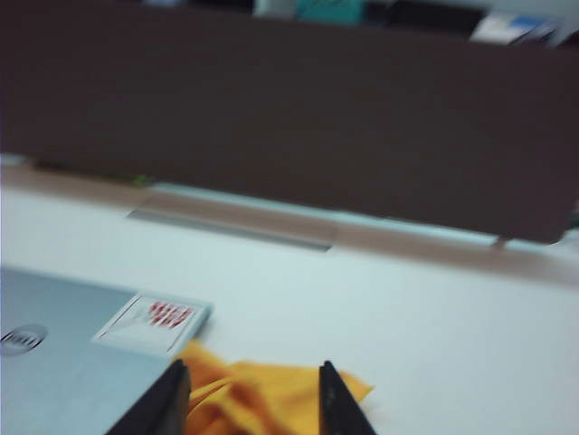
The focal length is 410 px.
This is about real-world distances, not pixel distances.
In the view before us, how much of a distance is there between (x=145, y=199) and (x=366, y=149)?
450 millimetres

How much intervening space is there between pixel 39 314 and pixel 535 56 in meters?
0.754

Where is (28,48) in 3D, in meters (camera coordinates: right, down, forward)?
(-0.504, -0.317, 0.779)

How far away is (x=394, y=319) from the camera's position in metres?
0.553

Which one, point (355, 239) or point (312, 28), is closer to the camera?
point (312, 28)

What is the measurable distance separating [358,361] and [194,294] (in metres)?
0.232

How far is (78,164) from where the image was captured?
877 mm

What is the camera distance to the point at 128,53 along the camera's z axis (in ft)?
2.441

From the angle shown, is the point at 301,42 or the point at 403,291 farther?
the point at 301,42

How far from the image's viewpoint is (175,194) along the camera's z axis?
873 mm

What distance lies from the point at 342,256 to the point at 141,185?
48.4 cm

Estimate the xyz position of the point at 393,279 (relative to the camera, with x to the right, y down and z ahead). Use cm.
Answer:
(15.6, 10.0, 64.7)

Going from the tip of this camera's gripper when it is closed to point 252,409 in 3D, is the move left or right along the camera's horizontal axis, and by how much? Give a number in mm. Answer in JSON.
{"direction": "left", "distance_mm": 27}

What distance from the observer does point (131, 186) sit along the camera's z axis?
0.892 metres

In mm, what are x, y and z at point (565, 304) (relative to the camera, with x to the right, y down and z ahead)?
(415, 136, 632)

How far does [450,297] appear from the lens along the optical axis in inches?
24.28

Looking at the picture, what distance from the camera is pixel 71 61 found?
2.534ft

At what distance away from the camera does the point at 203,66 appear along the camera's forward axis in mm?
728

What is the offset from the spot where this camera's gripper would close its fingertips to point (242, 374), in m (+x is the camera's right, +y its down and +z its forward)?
(-0.037, 0.104, 0.272)

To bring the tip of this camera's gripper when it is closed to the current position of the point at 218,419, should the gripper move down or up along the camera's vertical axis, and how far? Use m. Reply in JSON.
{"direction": "down", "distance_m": 0.128}

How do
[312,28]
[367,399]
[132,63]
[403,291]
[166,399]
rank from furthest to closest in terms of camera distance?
[132,63]
[312,28]
[403,291]
[367,399]
[166,399]

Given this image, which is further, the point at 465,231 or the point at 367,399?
the point at 465,231

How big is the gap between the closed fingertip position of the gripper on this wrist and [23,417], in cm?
35.0

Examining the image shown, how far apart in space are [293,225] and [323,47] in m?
0.320

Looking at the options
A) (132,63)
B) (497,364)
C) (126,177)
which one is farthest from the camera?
(126,177)

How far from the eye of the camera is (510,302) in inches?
24.55

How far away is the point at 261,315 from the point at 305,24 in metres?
0.461
